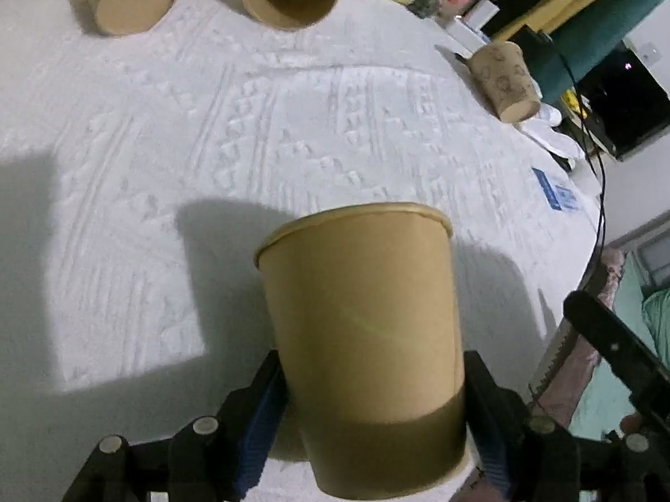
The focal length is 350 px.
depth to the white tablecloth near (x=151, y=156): 5 in
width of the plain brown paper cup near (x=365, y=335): 2 in
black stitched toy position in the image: not in view
